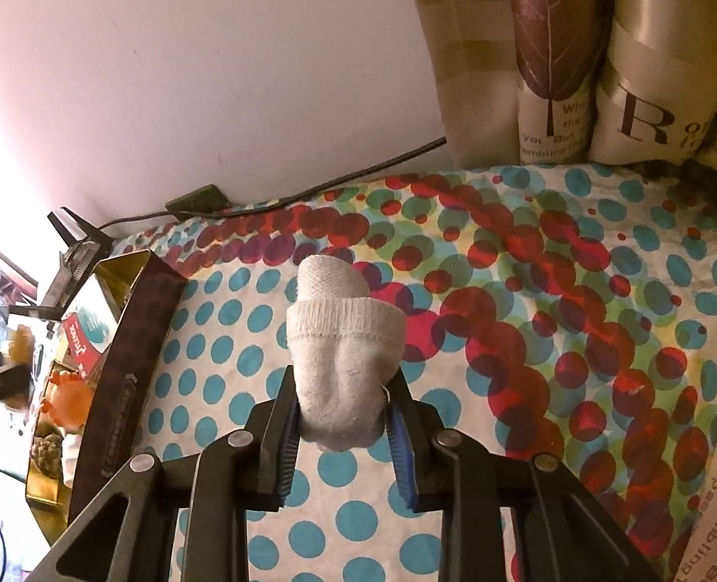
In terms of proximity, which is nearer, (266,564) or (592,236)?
(266,564)

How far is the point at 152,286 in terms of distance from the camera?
10.45 inches

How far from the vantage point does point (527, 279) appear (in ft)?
0.600

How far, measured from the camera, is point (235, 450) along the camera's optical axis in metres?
0.070

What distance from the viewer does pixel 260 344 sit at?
0.233 meters

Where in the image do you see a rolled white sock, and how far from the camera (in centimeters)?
(342,352), 9.7 centimeters

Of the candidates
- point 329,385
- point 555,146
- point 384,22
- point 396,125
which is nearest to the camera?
point 329,385

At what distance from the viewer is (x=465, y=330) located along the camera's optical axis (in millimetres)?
183

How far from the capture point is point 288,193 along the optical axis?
0.331m

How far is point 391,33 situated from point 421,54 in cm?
2.5

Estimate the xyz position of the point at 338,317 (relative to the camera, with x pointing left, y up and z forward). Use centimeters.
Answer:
(0.6, -0.8, 10.0)

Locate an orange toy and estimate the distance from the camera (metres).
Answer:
(69, 394), 0.198 metres

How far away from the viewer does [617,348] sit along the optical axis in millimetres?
141

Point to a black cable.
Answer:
[343, 179]

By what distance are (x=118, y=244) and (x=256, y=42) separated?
42.6 centimetres

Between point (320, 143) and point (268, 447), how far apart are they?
26.1 cm

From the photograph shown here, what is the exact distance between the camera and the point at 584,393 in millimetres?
137

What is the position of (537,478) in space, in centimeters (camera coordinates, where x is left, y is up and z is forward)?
(-4.2, -4.3, 5.9)

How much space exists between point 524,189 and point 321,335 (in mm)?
197

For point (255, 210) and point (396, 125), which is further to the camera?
point (255, 210)
